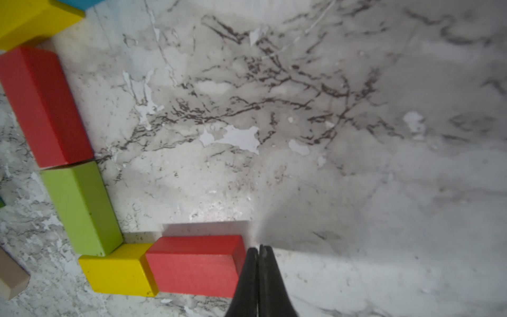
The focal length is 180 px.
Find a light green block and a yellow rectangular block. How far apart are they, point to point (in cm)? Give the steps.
Light green block: at (79, 209), depth: about 11.3 cm
Yellow rectangular block: at (115, 270), depth: about 12.2 cm
Gap in the image plane: about 4.5 cm
Depth gap = 12.2 - 11.3 = 0.9 cm
Total distance = sqrt(gap in the image plane^2 + depth gap^2) = sqrt(4.5^2 + 0.9^2) = 4.6 cm
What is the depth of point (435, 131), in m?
0.07
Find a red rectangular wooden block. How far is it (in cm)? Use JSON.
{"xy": [195, 265], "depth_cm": 10.4}
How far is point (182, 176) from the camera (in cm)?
10.6
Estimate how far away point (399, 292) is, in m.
0.09
